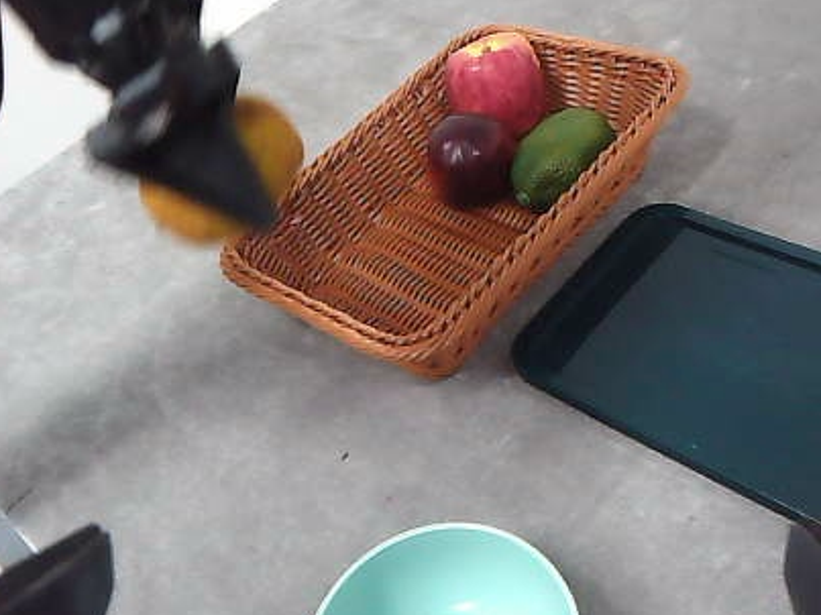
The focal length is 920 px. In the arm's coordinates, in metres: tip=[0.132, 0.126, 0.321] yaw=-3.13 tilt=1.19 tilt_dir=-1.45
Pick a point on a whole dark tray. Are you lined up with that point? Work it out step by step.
Whole dark tray: pixel (797, 381)
Going straight down, the gripper lands: below the picture
Error right in the picture ≈ 0.111 m
Error up in the picture ≈ 0.264 m
Picture right, in the arm's axes = (cos(yaw), sin(yaw)) = (cos(-3.13), sin(-3.13)) = (-1.000, -0.012)
Picture up, in the arm's axes = (-sin(yaw), cos(yaw)) = (0.012, -1.000)
Move = error right × picture right + error up × picture up = 0.111 × (-1.000, -0.012) + 0.264 × (0.012, -1.000) = (-0.108, -0.265) m
Target = tip + move = (0.132, 0.126) + (-0.108, -0.265) = (0.024, -0.139) m
Distance to move = √((-0.108)² + (-0.265)²) = 0.286 m
Lined up (within 0.02 m)? 0.286 ≥ 0.02, so no
